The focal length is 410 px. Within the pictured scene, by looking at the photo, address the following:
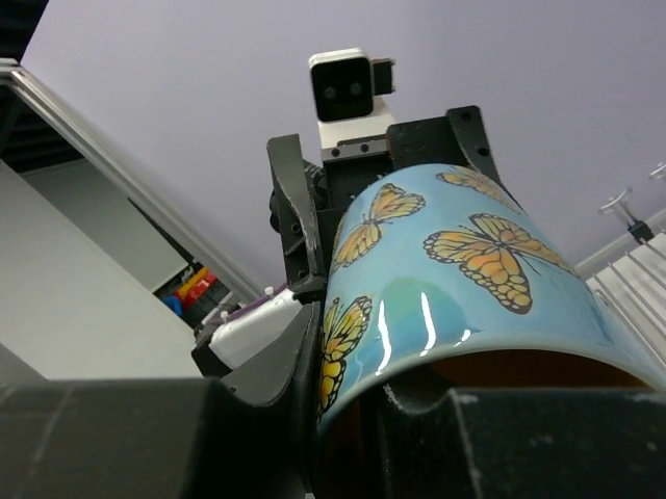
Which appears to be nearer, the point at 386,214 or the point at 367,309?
the point at 367,309

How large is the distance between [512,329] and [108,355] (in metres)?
2.761

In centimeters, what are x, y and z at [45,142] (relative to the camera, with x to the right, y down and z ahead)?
(-216.5, -82.7, 295.5)

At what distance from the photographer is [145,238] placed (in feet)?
10.326

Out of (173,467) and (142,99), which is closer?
(173,467)

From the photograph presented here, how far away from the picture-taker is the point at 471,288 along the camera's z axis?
87 millimetres

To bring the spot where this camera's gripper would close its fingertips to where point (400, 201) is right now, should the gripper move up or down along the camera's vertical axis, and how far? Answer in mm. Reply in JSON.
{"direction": "up", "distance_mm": 36}

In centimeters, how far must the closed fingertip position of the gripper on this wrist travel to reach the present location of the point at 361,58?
18.8

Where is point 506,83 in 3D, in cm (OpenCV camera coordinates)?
(23.3, -24.3, 57.3)

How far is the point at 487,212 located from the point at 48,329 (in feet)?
9.084

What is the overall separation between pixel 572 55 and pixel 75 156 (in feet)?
11.797

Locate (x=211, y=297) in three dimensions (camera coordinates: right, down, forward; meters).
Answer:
(-0.922, 0.298, 2.910)

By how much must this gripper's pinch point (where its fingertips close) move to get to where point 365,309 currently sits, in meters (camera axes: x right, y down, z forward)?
(0.007, -0.005, -0.052)

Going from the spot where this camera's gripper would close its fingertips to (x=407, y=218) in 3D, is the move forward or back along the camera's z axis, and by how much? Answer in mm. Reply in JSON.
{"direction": "back", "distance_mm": 29}

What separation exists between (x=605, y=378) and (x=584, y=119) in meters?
0.589

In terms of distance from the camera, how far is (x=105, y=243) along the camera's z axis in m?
2.893

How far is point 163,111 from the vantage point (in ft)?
2.257

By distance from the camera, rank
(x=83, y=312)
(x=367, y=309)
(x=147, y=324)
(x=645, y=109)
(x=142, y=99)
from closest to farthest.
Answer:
(x=367, y=309)
(x=645, y=109)
(x=142, y=99)
(x=83, y=312)
(x=147, y=324)

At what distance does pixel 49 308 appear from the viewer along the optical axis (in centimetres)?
235.4

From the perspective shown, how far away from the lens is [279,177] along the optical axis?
245 mm

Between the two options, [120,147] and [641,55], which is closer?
[641,55]

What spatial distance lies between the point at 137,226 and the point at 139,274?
1.547 ft

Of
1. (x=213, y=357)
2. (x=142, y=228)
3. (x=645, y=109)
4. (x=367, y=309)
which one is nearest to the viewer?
(x=367, y=309)

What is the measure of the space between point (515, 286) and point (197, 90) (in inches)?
27.27

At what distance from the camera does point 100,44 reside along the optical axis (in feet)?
2.161

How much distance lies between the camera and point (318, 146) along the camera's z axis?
65.7cm

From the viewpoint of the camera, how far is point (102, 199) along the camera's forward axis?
3.124m
